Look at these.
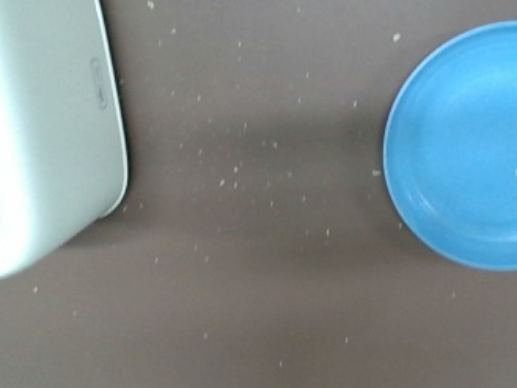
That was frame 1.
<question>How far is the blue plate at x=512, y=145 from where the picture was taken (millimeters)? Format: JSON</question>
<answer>{"answer_mm": 474}</answer>
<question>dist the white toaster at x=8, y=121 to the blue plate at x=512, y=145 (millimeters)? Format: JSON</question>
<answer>{"answer_mm": 365}</answer>
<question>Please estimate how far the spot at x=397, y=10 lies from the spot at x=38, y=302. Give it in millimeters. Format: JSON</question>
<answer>{"answer_mm": 422}</answer>
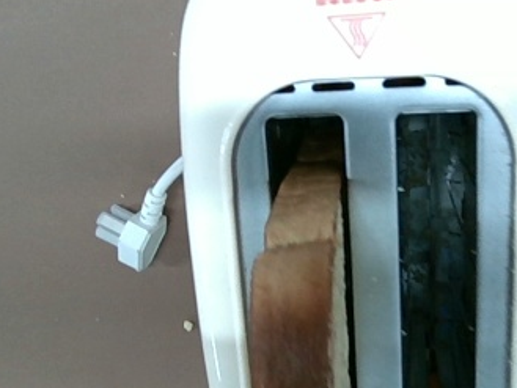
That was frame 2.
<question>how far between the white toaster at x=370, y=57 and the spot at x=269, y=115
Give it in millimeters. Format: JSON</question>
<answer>{"answer_mm": 37}</answer>
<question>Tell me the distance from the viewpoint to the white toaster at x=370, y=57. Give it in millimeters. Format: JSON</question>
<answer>{"answer_mm": 180}</answer>
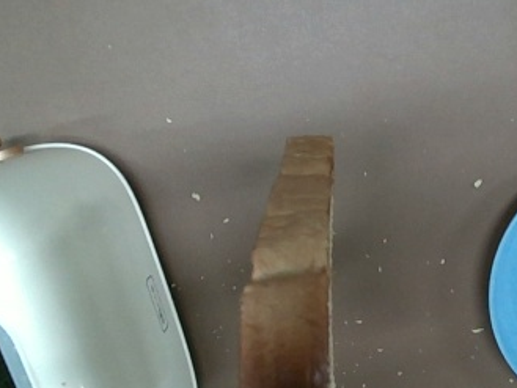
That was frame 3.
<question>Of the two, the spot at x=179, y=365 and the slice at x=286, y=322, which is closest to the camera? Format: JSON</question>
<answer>{"answer": "slice at x=286, y=322"}</answer>
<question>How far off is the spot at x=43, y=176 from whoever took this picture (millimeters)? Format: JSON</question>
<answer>{"answer_mm": 340}</answer>
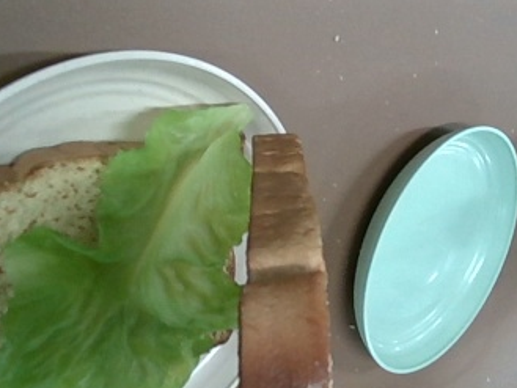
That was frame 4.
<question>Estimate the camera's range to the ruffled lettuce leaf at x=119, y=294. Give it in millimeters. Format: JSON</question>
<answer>{"answer_mm": 252}</answer>
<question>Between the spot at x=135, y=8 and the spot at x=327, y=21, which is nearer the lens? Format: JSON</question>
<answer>{"answer": "spot at x=135, y=8"}</answer>
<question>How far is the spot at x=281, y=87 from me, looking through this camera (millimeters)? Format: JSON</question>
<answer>{"answer_mm": 329}</answer>
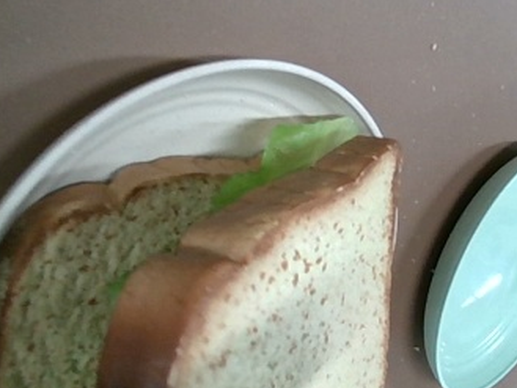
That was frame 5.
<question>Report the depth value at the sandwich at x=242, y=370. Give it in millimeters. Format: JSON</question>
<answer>{"answer_mm": 150}</answer>
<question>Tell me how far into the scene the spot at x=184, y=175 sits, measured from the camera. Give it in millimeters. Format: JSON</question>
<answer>{"answer_mm": 216}</answer>
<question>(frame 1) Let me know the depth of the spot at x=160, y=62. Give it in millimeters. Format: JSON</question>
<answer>{"answer_mm": 511}</answer>
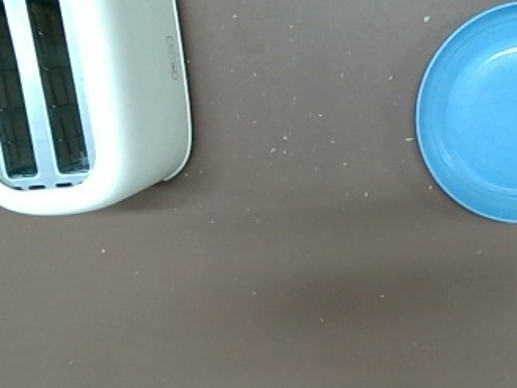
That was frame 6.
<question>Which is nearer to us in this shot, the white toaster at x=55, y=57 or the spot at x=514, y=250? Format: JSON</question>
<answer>{"answer": "white toaster at x=55, y=57"}</answer>
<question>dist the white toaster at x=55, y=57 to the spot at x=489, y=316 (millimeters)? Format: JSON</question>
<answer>{"answer_mm": 460}</answer>
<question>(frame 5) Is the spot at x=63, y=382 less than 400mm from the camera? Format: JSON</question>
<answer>{"answer": true}</answer>
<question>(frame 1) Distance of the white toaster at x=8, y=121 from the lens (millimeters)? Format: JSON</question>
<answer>{"answer_mm": 377}</answer>
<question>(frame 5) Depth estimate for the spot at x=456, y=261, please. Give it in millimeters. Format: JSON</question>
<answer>{"answer_mm": 364}</answer>
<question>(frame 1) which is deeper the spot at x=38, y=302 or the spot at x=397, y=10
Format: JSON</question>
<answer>{"answer": "spot at x=38, y=302"}</answer>
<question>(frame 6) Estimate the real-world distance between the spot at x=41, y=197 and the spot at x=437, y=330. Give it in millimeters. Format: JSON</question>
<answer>{"answer_mm": 394}</answer>
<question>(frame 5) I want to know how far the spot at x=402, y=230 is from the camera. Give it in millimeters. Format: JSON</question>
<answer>{"answer_mm": 354}</answer>
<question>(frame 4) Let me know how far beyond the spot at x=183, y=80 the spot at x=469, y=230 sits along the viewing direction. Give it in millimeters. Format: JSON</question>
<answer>{"answer_mm": 237}</answer>
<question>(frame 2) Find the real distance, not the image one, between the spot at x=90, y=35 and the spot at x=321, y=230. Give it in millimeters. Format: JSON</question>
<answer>{"answer_mm": 259}</answer>
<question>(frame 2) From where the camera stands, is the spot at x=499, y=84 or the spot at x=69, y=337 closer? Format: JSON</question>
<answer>{"answer": "spot at x=499, y=84"}</answer>
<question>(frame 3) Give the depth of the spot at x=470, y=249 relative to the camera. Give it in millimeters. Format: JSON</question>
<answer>{"answer_mm": 423}</answer>
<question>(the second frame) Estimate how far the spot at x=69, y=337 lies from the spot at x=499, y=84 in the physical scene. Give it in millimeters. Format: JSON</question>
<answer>{"answer_mm": 345}</answer>
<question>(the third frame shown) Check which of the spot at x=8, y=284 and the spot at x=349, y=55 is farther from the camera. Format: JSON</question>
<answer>{"answer": "spot at x=349, y=55"}</answer>
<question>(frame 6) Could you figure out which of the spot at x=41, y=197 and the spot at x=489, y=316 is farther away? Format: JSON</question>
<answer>{"answer": "spot at x=489, y=316"}</answer>
